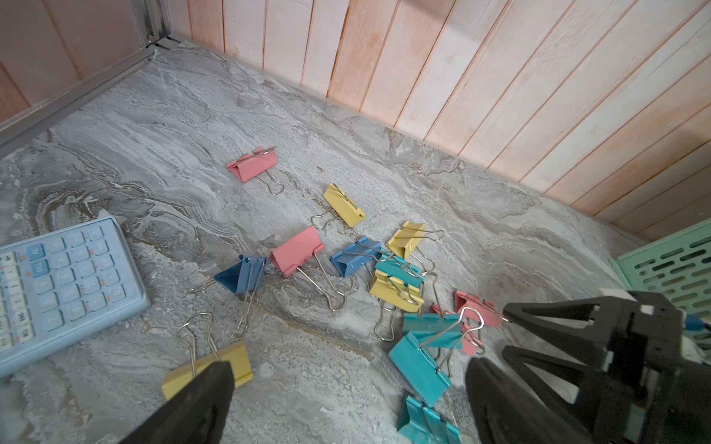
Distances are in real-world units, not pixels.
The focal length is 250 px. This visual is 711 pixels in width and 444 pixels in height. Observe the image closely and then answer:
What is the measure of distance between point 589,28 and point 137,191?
0.579 m

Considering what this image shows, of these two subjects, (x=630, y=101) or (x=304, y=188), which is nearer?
(x=304, y=188)

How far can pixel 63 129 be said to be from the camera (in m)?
0.240

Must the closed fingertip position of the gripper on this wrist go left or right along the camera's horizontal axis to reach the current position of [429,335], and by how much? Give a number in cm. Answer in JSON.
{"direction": "right", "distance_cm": 6.9}

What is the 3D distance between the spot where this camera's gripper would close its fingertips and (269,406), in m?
0.122

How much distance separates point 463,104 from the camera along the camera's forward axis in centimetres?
42.8

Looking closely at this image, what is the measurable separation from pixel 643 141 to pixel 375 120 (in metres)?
0.460

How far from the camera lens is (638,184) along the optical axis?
0.479 meters

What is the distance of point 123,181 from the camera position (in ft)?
0.757

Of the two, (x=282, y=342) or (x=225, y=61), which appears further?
(x=225, y=61)

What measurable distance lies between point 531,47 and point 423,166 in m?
0.216

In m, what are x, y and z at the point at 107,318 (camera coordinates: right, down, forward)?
(-0.159, 0.056, 0.164)

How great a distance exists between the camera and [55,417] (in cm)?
14.3

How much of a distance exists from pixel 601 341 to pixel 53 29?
0.608 m

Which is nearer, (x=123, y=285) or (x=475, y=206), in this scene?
(x=123, y=285)

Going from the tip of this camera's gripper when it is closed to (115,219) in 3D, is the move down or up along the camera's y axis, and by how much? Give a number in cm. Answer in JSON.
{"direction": "up", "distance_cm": 5.6}

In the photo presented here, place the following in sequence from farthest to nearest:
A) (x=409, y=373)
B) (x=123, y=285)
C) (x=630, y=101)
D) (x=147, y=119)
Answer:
1. (x=630, y=101)
2. (x=147, y=119)
3. (x=409, y=373)
4. (x=123, y=285)

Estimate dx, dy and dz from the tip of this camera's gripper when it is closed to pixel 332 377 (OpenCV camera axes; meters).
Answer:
(-0.014, 0.063, 0.105)

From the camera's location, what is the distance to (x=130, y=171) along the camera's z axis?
238 millimetres

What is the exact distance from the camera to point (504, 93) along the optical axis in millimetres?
408

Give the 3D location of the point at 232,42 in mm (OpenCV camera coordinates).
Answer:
(-194, -287, 413)

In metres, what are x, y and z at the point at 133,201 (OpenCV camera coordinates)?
(-0.195, -0.022, 0.224)

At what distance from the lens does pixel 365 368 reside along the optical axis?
21.2 centimetres

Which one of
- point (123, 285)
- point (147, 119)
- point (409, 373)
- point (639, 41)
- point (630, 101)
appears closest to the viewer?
point (123, 285)

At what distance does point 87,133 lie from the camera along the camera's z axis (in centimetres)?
24.5

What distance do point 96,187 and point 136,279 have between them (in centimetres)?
10.5

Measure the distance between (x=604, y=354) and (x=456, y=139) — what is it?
0.386 meters
